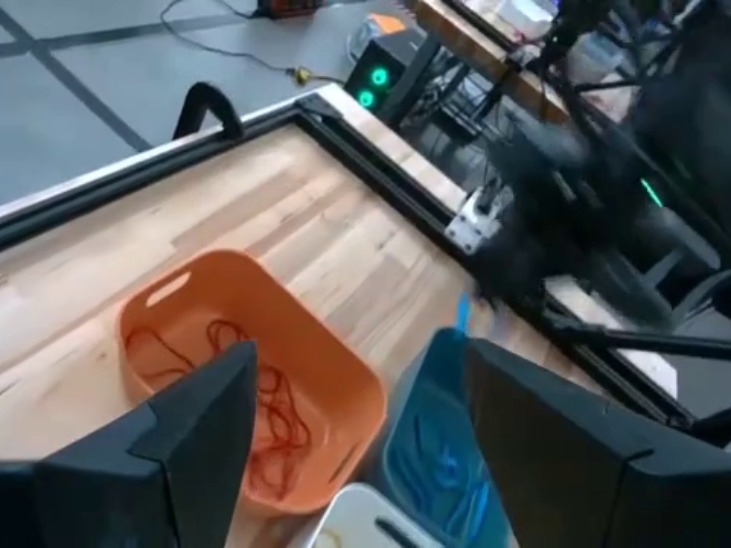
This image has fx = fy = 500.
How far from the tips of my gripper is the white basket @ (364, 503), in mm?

290

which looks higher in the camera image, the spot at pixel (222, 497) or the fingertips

The fingertips.

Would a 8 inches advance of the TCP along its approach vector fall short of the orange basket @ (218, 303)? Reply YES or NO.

YES.

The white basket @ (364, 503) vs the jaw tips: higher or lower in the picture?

Lower.

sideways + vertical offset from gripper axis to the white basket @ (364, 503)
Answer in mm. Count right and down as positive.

21, 222

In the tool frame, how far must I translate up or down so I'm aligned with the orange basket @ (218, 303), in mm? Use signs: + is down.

128

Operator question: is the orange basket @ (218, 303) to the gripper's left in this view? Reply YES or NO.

YES.

